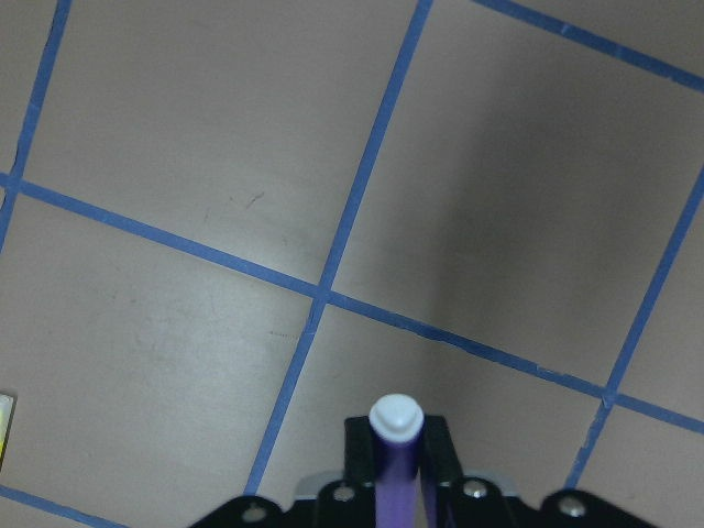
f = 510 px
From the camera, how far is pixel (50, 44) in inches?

Around 14.3 in.

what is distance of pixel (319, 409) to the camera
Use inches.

Roughly 15.8 in from the viewpoint.

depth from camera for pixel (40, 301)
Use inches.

Roughly 15.3 in from the viewpoint.

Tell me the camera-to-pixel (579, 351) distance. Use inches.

Approximately 15.7 in.

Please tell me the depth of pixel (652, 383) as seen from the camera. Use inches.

15.9 in, roughly.

